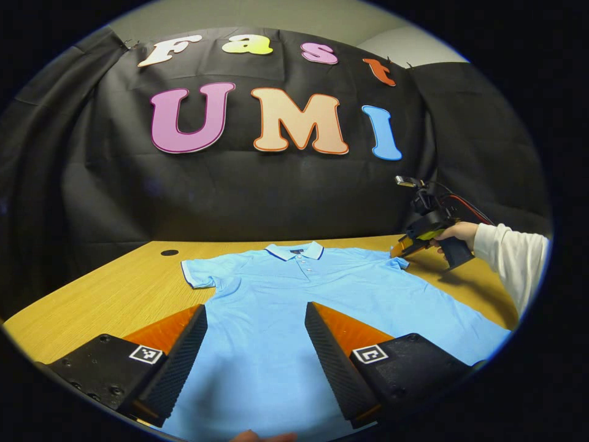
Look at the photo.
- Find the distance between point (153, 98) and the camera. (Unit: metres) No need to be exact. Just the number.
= 0.44
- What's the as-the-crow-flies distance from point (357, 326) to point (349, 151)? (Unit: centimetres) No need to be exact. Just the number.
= 66
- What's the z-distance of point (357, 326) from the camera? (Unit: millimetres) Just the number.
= 107
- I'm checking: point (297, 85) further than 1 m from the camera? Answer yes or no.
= No
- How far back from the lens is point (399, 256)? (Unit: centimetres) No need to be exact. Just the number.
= 42
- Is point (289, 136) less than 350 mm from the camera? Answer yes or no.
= No
